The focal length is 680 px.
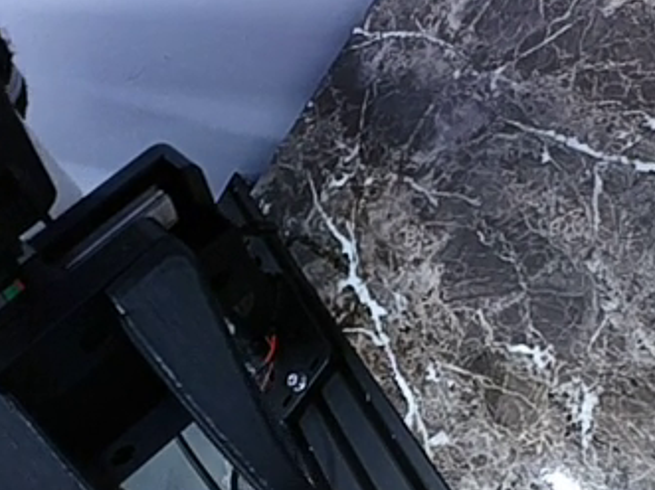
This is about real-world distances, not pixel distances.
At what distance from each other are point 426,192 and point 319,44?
279mm

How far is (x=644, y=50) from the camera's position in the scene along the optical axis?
1.130ft

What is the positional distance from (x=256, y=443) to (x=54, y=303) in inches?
2.02

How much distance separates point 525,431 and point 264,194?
0.38 m

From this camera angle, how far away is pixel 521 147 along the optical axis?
15.72 inches

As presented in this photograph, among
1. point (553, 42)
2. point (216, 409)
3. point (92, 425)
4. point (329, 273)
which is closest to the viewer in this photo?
point (216, 409)

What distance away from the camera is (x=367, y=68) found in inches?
22.80

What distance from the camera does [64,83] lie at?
591 mm

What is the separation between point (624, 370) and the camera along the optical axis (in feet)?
0.96

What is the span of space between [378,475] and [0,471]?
304 millimetres

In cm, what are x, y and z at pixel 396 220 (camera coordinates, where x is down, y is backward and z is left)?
(-1.7, -46.9, -4.8)

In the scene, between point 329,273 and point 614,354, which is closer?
point 614,354

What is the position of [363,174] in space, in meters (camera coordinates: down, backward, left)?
(-0.054, -0.524, -0.028)

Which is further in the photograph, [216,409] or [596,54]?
[596,54]

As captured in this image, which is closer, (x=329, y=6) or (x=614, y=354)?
(x=614, y=354)

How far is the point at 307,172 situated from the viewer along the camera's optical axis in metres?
0.59

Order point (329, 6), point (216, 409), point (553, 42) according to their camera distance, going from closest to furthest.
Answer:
1. point (216, 409)
2. point (553, 42)
3. point (329, 6)

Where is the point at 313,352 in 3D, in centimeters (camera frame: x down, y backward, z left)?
(7.5, -47.1, 0.9)

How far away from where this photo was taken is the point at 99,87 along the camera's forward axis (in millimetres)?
606

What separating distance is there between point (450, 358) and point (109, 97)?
16.36 inches

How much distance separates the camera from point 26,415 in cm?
11.9

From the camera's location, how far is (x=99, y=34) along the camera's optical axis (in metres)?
0.58

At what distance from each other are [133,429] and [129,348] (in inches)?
1.20
